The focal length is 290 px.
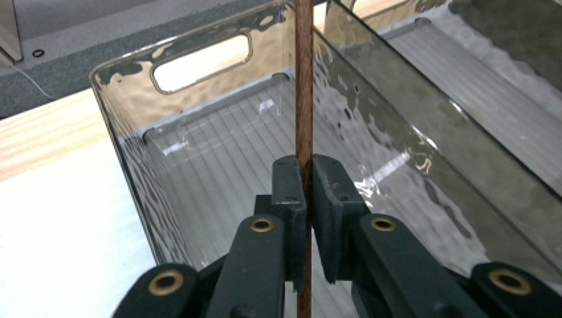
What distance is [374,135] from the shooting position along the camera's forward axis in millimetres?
202

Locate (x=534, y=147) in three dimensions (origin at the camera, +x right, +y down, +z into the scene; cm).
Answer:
(21.9, -1.0, 24.6)

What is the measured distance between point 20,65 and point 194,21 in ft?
2.565

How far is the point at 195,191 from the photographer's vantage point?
227 mm

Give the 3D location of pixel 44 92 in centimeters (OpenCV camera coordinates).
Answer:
(-98.5, -28.1, 118.6)

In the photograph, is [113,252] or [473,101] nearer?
[113,252]

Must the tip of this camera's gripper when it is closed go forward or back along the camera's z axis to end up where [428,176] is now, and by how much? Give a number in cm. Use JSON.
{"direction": "forward", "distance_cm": 5.8}

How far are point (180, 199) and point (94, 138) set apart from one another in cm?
12.5

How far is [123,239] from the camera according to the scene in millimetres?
210

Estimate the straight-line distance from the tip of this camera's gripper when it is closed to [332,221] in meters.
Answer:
0.037

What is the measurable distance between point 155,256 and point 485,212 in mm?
159

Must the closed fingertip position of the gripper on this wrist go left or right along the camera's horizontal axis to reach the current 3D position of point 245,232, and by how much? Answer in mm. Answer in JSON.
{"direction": "left", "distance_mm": 18}

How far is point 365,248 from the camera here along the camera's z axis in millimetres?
67

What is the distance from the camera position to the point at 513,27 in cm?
26.2

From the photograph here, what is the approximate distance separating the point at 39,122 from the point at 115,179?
0.129 meters

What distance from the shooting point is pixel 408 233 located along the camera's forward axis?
0.067 metres

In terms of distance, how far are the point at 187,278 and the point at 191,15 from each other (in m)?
1.639

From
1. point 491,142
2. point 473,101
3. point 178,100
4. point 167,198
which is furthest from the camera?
point 473,101

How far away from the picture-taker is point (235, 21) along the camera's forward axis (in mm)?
221

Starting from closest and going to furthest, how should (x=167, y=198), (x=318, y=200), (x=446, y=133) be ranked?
(x=318, y=200) < (x=446, y=133) < (x=167, y=198)

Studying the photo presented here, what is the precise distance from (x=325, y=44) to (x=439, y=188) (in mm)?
123

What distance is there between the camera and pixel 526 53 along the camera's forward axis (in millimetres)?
263

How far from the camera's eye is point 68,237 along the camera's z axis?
0.211 m

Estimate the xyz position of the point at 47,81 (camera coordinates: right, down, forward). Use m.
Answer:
(-0.998, -0.333, 1.216)

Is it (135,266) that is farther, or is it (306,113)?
(135,266)

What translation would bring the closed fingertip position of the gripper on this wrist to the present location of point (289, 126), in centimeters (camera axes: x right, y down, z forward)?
(-0.2, -3.7, 14.3)
